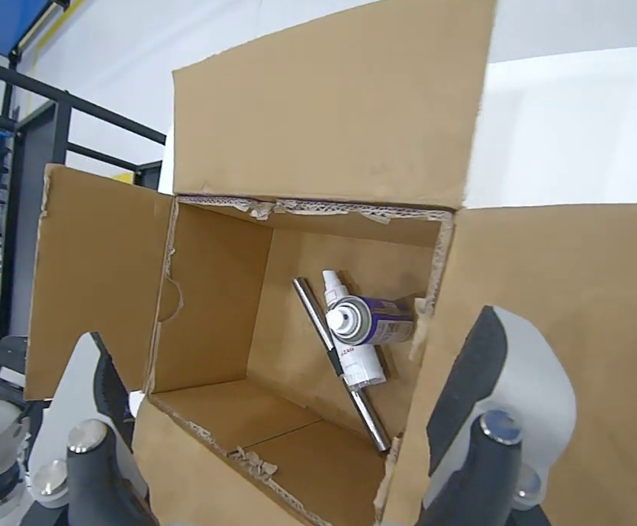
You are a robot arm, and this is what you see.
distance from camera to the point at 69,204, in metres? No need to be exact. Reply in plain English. In this image, the depth of the point at 69,204 is roughly 0.33 m.
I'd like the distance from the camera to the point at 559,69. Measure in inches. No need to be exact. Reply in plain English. The point at 559,69 has a depth from the camera of 13 in.
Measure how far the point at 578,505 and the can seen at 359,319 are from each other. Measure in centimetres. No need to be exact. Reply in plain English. The can seen at 359,319 lies at a distance from the point at 578,505 of about 18 cm.
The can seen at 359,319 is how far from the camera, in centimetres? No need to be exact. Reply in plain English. The can seen at 359,319 sits 31 cm from the camera.
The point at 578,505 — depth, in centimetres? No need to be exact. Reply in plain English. The range from the camera to the point at 578,505 is 17 cm.
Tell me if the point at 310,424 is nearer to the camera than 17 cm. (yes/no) no
